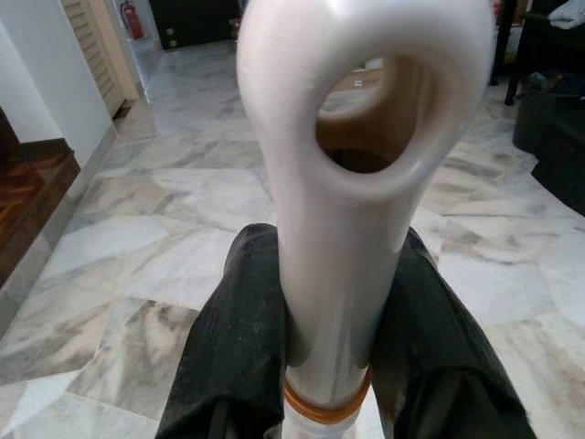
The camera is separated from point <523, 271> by 105 cm.
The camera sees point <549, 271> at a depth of 105 cm.
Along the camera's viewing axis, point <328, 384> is 8 cm out.
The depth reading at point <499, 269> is 107 cm.
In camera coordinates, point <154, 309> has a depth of 107 cm.
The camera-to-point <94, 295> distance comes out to 114 cm.
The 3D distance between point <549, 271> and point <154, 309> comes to 113 cm.
